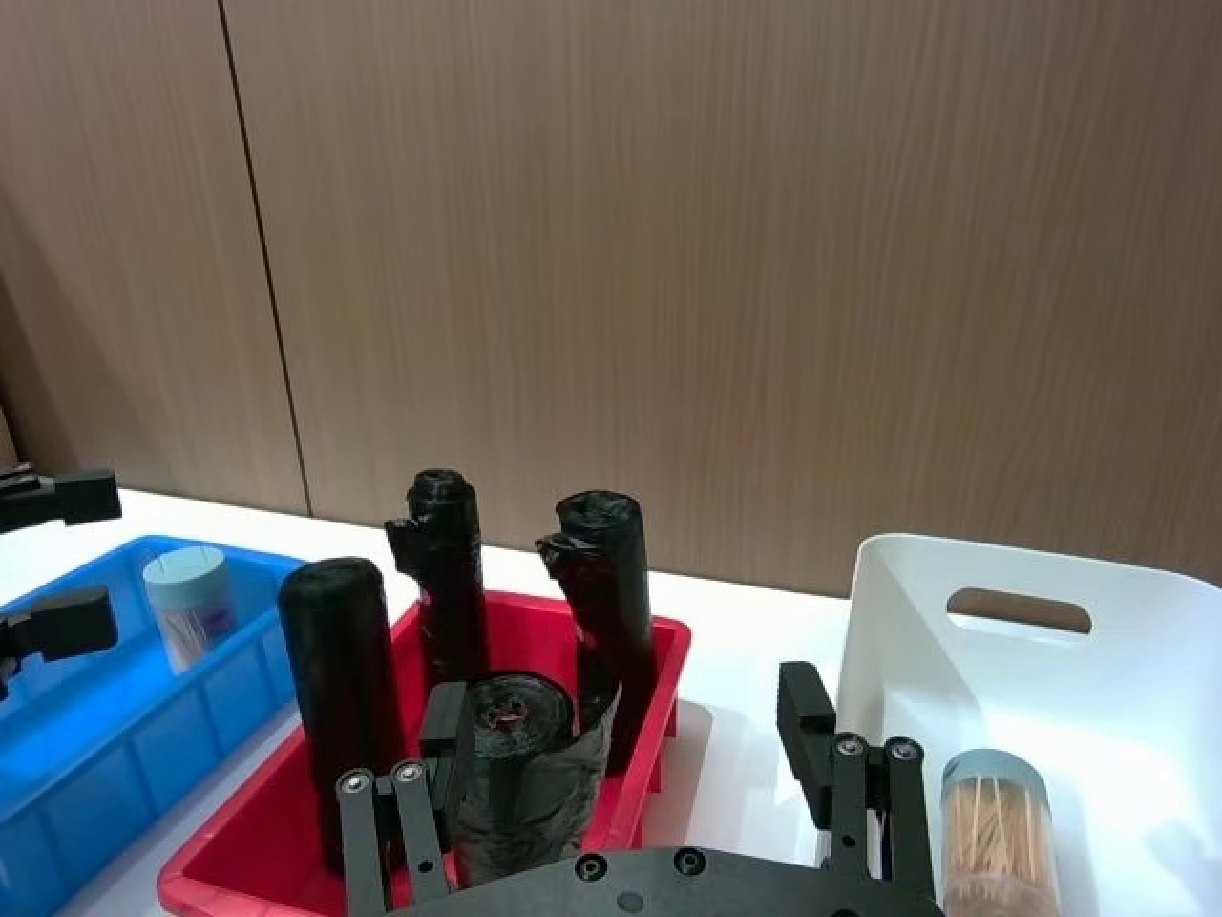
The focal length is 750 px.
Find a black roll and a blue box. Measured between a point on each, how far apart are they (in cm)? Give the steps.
Black roll: at (333, 600), depth ≈ 31.7 cm
Blue box: at (107, 736), depth ≈ 36.7 cm
Difference across the image ≈ 15.2 cm
Depth difference = 36.7 - 31.7 = 5.0 cm
Distance = sqrt(difference across the image^2 + depth difference^2) = sqrt(15.2^2 + 5.0^2) = 16.0 cm
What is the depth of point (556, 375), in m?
0.623
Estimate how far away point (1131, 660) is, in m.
0.436
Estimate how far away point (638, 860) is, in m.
0.108
